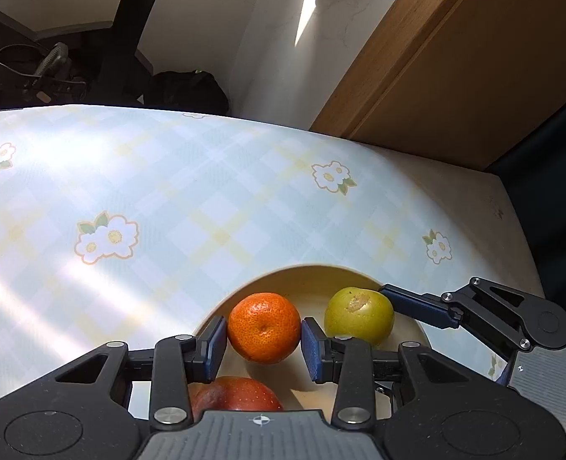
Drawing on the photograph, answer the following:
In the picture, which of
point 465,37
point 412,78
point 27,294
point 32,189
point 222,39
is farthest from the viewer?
point 222,39

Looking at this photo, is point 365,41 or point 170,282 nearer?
point 170,282

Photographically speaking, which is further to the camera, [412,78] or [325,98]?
[325,98]

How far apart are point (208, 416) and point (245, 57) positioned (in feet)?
2.80

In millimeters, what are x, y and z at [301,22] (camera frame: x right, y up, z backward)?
(37, 354, -445)

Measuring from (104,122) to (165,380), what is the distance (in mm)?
234

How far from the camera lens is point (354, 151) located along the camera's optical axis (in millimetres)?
318

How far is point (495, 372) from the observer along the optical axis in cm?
26.0

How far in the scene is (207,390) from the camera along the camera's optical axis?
12.1 centimetres

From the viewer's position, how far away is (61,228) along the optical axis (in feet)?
0.56

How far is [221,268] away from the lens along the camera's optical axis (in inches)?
8.02

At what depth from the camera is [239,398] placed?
11.5cm

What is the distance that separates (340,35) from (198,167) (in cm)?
27.4

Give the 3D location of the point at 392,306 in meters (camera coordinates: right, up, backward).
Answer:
(0.068, -0.047, -0.181)

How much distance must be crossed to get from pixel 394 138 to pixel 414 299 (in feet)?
0.78

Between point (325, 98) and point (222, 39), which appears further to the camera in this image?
point (222, 39)

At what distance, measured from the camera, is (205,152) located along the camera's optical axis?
9.60 inches

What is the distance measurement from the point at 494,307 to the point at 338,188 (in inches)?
6.64

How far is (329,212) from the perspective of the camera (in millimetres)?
262

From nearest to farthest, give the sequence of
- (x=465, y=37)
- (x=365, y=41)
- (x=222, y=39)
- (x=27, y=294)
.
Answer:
(x=27, y=294)
(x=465, y=37)
(x=365, y=41)
(x=222, y=39)

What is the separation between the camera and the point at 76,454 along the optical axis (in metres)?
0.04

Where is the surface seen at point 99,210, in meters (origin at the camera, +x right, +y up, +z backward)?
(-0.126, 0.015, -0.188)

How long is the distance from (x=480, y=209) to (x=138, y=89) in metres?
0.67
